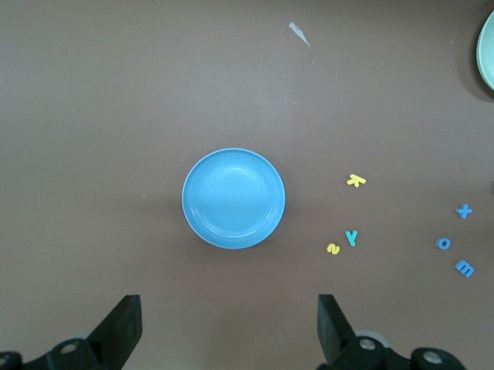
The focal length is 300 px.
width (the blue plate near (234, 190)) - 196 mm
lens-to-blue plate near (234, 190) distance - 594 mm
